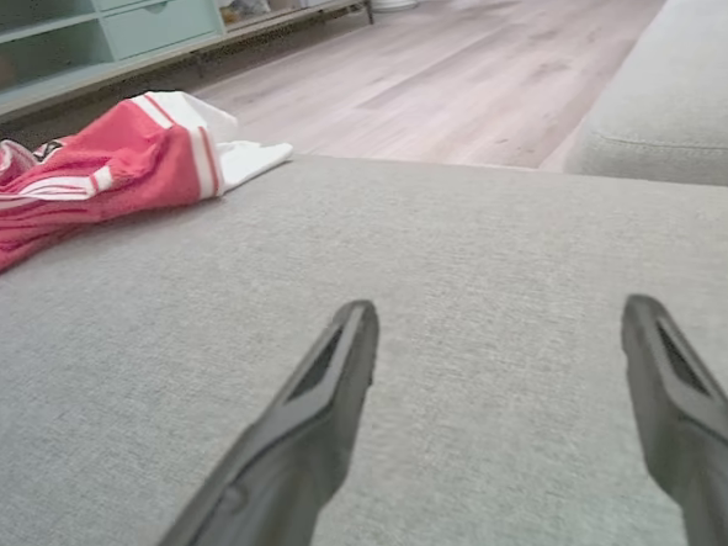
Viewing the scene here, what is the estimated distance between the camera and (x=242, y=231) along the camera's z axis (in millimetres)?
398

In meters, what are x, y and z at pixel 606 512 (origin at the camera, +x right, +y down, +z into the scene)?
(0.072, 0.072, 0.172)

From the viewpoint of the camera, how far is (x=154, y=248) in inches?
15.71

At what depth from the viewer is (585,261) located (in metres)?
0.285

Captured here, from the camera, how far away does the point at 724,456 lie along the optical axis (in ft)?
0.223

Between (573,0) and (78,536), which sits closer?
(78,536)

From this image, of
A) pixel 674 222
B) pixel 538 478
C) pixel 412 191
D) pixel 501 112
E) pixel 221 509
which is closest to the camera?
pixel 221 509

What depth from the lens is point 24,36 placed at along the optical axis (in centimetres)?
197.8

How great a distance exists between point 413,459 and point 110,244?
11.24 inches

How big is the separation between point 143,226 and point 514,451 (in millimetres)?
318

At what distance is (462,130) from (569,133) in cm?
28.9

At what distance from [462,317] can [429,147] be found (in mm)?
1329

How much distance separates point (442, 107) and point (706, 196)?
152.3 cm

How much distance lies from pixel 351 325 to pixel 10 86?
2.302 m

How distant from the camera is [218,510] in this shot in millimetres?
72

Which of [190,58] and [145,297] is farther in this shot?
[190,58]

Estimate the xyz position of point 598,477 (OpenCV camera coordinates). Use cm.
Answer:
(7.3, 6.5, 18.3)

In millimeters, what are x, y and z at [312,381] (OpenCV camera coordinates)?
(-7, 16, 96)

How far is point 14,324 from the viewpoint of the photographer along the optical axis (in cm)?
35.6

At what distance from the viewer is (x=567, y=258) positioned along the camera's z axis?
29.2 cm

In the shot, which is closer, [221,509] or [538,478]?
[221,509]

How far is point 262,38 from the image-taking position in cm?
312.5

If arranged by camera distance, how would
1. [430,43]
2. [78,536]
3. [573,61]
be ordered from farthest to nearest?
[430,43] > [573,61] > [78,536]
